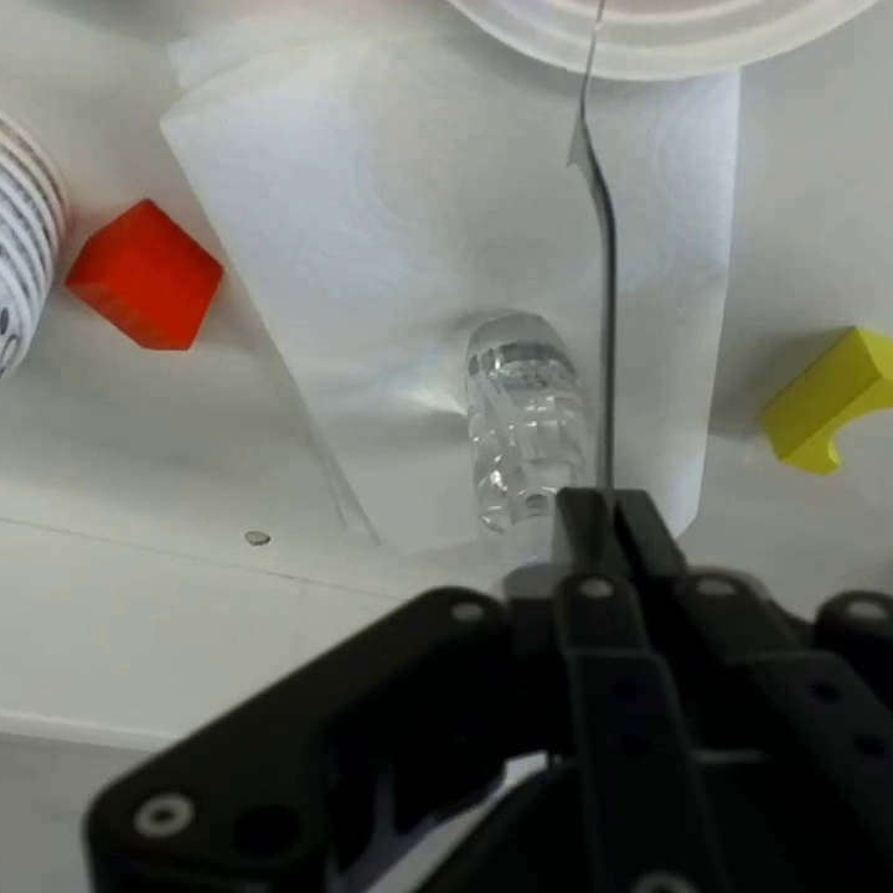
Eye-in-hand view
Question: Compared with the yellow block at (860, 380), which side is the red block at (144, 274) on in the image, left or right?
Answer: Left

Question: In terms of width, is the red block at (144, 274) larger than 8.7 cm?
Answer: No

